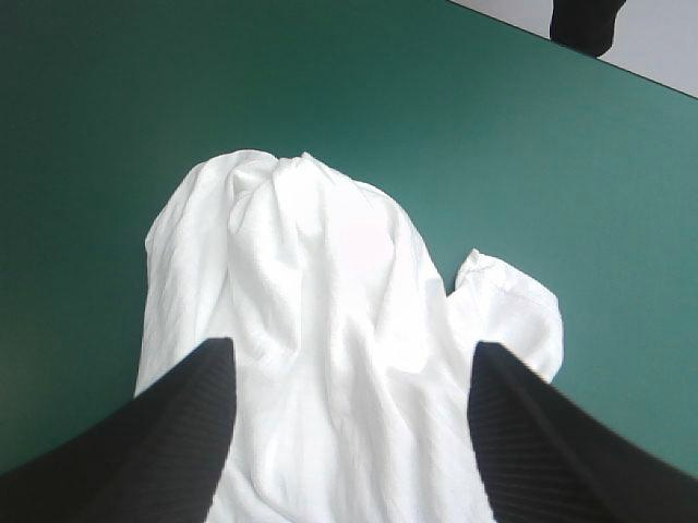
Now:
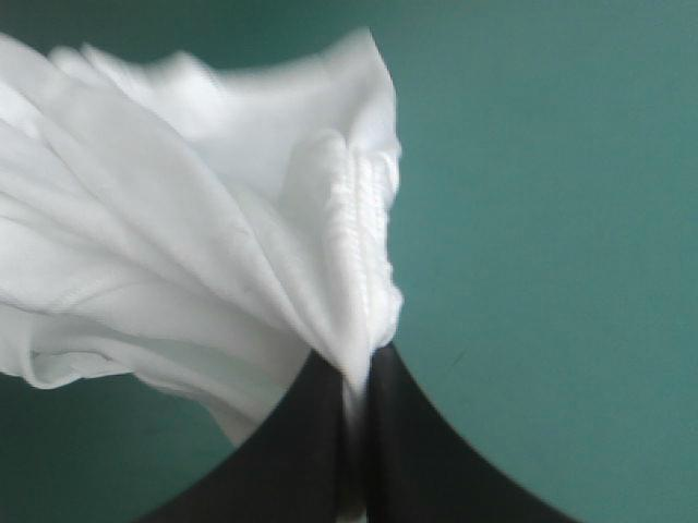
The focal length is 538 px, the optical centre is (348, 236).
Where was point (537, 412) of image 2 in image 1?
out of view
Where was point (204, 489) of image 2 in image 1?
on the gripper
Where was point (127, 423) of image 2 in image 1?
out of view
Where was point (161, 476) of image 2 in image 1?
out of view
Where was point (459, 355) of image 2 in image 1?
out of view
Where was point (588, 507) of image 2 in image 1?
out of view
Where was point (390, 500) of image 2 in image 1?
on the gripper
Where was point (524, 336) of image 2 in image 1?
out of view
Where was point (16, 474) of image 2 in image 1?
out of view
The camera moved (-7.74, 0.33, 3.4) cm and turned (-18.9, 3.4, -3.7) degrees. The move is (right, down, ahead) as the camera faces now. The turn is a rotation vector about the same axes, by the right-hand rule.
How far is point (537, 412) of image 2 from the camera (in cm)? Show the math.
In image 1: out of view, so can't triangulate
Depth by eye ≈ 32.4 cm
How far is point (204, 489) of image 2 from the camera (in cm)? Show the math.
In image 1: it moves with the camera, so can't triangulate
Depth by eye ≈ 6.5 cm
